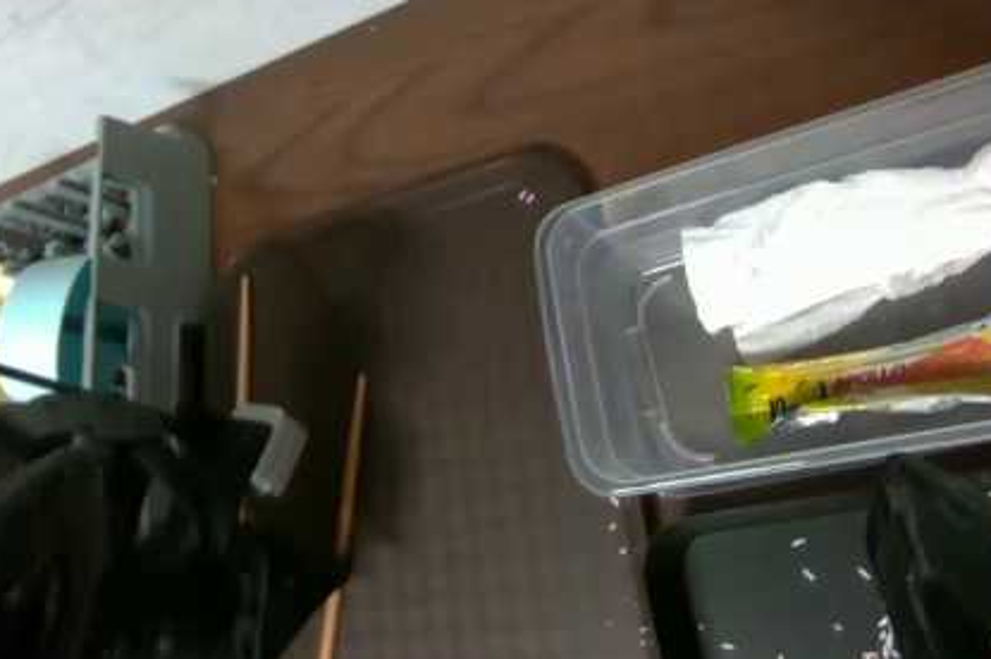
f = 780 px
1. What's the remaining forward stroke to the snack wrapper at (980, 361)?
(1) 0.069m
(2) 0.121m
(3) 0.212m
3
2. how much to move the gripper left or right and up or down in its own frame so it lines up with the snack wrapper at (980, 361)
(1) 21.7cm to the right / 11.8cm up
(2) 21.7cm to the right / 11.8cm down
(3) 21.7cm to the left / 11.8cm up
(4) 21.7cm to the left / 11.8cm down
2
